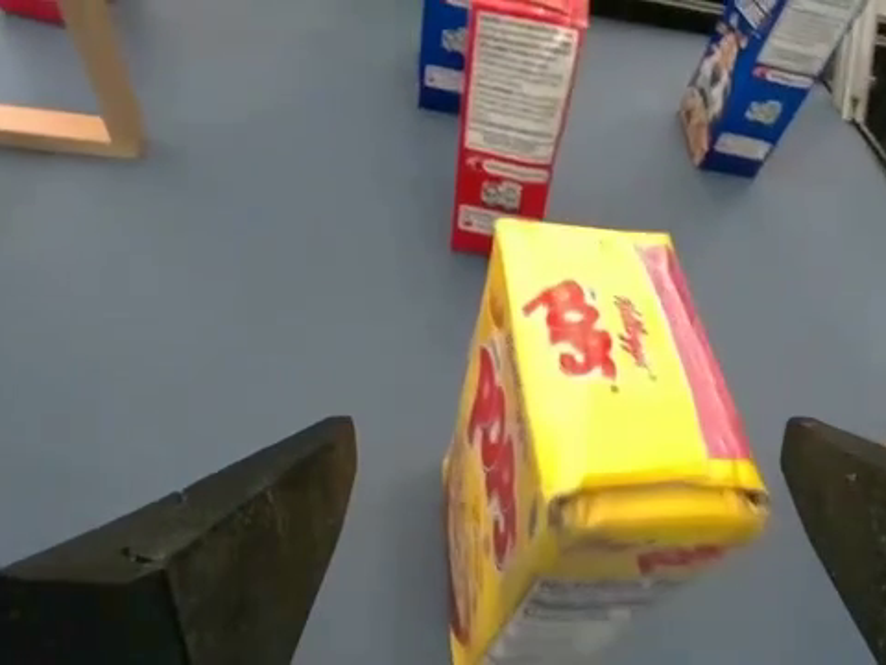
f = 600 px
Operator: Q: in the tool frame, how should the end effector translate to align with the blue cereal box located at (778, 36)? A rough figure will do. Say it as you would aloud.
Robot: thirteen centimetres right, then ten centimetres up
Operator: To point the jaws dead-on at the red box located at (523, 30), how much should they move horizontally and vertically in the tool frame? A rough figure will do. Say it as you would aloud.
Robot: one centimetre left, then nine centimetres up
